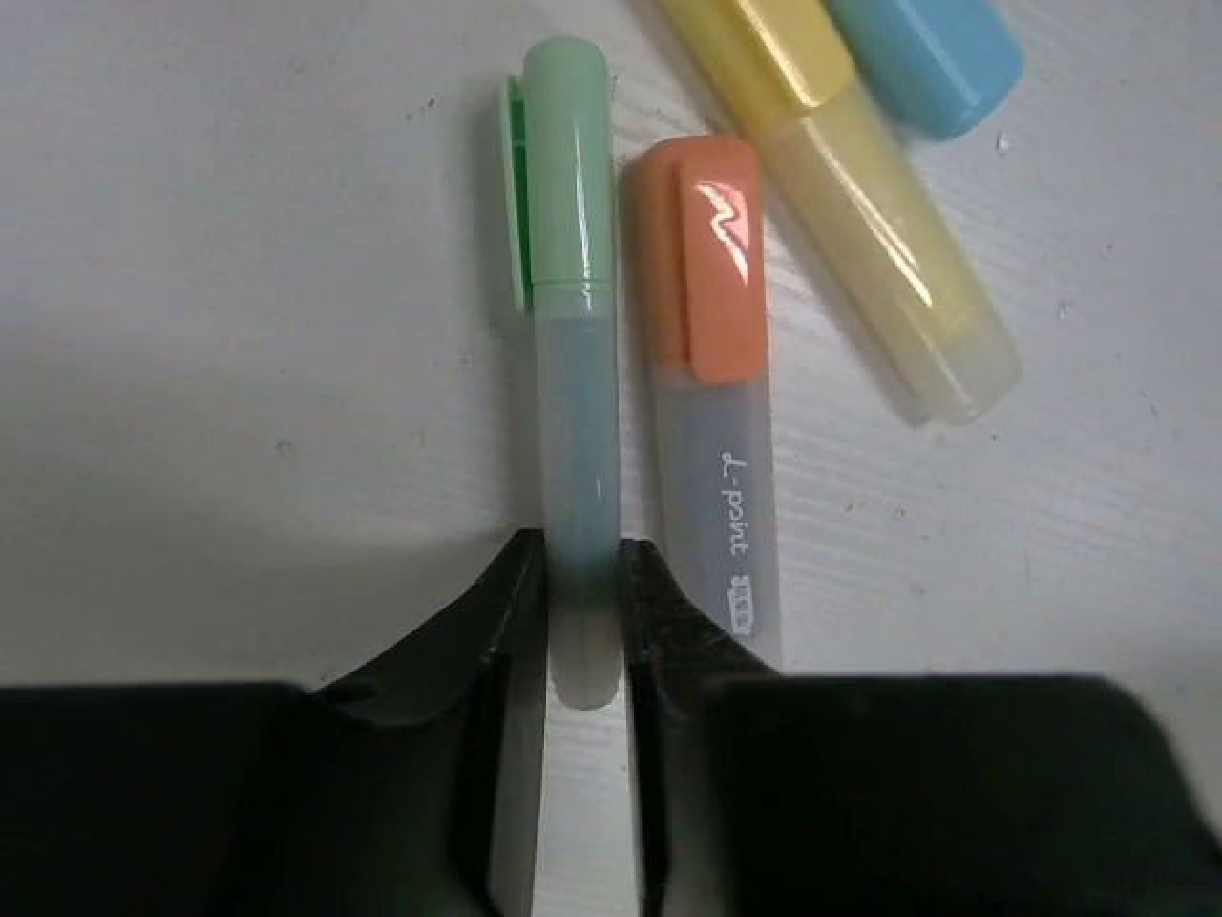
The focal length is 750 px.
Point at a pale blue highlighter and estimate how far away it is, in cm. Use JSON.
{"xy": [940, 62], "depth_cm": 14.2}
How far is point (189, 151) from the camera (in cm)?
12.7
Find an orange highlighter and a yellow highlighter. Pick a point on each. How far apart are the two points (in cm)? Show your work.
Orange highlighter: pixel (697, 182), depth ≈ 13.5 cm
Yellow highlighter: pixel (774, 56), depth ≈ 13.4 cm
Difference across the image ≈ 2.7 cm
Depth difference = 13.5 - 13.4 = 0.1 cm
Distance = √(difference across the image² + depth difference²) = √(2.7² + 0.1²) = 2.7 cm
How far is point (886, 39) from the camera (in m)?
0.142
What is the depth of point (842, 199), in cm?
14.8
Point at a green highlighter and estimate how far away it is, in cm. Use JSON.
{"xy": [554, 109], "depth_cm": 12.4}
